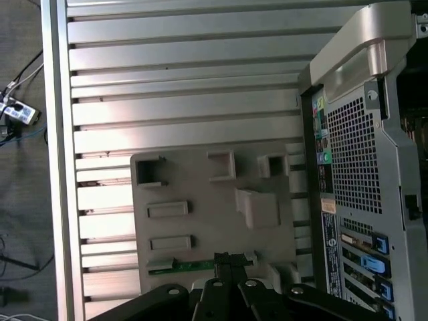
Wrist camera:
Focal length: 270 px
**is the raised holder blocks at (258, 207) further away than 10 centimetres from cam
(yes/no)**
Yes.

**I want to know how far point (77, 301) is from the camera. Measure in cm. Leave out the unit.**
36.2

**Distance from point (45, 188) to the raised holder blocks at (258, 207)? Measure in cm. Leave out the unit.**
123.5

